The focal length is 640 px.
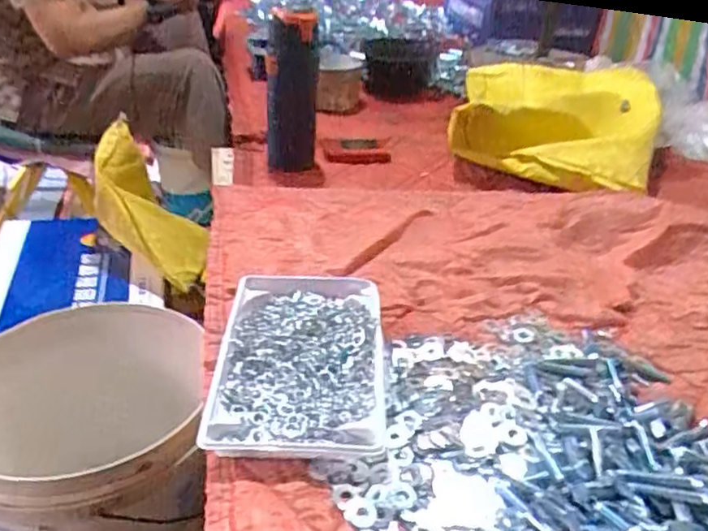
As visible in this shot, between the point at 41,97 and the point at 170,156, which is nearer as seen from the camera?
the point at 41,97

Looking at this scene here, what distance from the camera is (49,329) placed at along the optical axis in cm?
78.6

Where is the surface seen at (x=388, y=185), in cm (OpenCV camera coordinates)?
(4.9, -11.3, 90.5)

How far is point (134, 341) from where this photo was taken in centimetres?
83.0

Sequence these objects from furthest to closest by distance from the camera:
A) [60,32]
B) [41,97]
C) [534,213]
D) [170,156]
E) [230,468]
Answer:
[170,156] → [41,97] → [60,32] → [534,213] → [230,468]

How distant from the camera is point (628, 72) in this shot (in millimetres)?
1184

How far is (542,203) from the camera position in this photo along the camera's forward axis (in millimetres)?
839

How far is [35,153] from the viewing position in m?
1.22

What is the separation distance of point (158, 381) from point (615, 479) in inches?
23.19

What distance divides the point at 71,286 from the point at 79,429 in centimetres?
29.0

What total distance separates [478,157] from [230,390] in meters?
0.51

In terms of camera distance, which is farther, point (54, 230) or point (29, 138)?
point (29, 138)

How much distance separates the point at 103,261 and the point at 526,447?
76.5cm

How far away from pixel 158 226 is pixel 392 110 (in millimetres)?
429

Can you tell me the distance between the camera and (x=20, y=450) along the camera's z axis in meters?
0.77

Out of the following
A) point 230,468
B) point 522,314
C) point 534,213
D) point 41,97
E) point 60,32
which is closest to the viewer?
point 230,468

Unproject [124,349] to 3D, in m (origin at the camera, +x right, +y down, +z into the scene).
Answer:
(-0.294, 0.108, 0.830)

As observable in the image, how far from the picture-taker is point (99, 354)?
823mm

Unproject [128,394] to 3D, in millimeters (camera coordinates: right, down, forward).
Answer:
(-291, 166, 835)

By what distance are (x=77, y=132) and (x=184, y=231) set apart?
0.26 m

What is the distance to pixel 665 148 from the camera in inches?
41.54

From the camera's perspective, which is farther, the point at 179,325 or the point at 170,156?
the point at 170,156

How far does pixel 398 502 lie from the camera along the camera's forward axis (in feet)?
1.62
